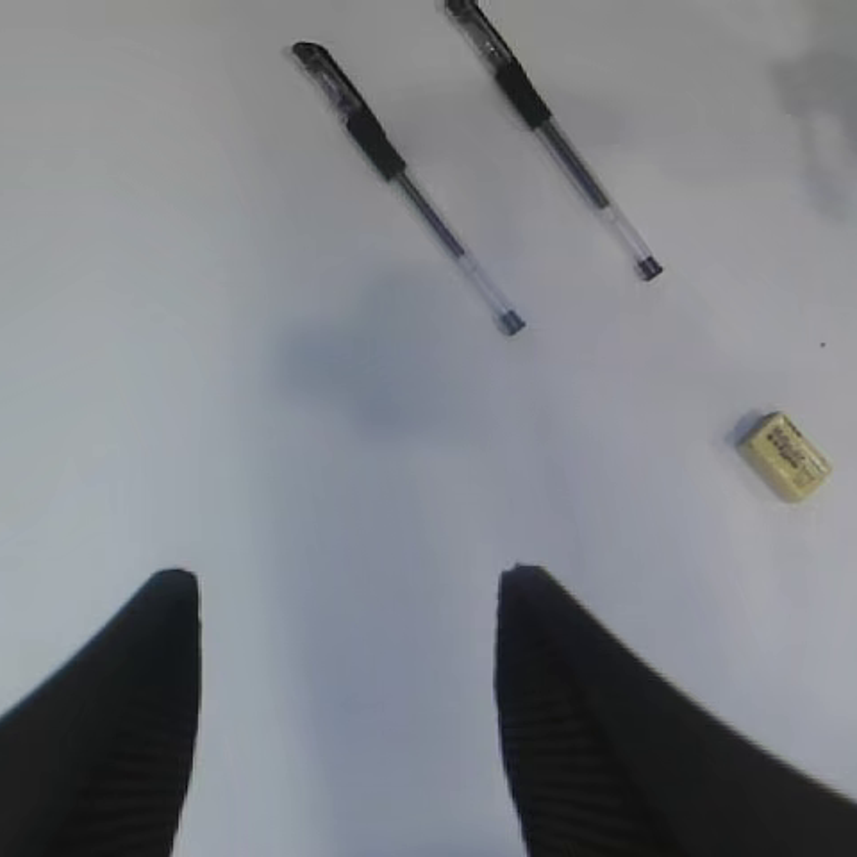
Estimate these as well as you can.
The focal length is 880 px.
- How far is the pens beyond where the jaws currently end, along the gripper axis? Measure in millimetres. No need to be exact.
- The axial distance from the jaws to the pens is 274 mm.
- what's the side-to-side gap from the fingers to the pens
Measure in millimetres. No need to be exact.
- The off-center distance of the pens from the gripper centerline is 26 mm right.
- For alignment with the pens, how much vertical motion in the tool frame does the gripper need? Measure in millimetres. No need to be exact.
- Aligning the fingers with the pens, as seen in the wrist camera, takes a vertical move of 25 mm up.
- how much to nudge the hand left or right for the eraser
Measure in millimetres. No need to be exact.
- The lateral offset of the eraser from the gripper fingertips is 183 mm right.
